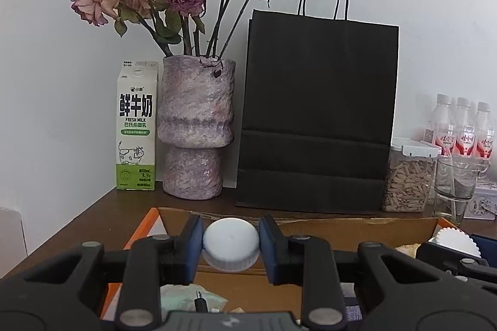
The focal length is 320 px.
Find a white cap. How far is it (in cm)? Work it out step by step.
Position in the image: (230, 243)
Edges: (230, 272), (232, 217)
Size in pixels = √((232 − 230)² + (272 − 217)²) = 55 px
True size ≈ 2.3 cm
Depth = focal length × true size ÷ size in pixels = 320 × 2.3 ÷ 55 = 13.4 cm
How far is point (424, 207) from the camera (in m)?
0.53
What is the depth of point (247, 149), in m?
0.52
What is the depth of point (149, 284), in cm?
7.2
